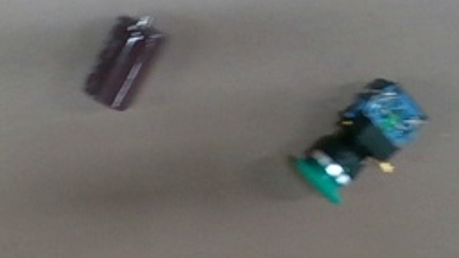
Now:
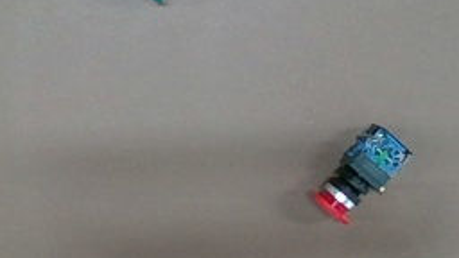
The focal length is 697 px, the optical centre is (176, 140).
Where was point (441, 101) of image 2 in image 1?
out of view
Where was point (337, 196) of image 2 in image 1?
out of view
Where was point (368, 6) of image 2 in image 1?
out of view
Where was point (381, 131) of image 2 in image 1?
out of view
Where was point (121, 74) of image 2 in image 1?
out of view
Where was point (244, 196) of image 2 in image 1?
out of view
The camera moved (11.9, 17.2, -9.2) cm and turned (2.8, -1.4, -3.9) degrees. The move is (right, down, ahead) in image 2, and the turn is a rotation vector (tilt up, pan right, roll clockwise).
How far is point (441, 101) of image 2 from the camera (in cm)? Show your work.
Same point in image 1: out of view, so can't triangulate
Estimated depth ≈ 55.4 cm
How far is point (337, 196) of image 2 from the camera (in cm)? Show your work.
Same point in image 1: out of view, so can't triangulate
Estimated depth ≈ 54.2 cm
